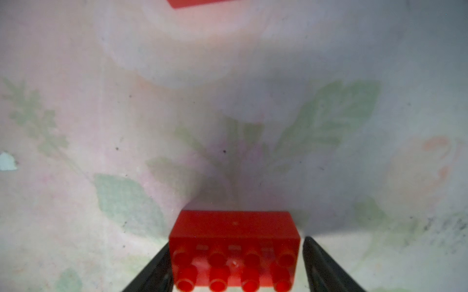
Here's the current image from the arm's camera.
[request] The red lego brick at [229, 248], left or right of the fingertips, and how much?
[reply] Something like 0.003 metres left.
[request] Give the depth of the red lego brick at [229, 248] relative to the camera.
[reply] That's 0.077 metres.
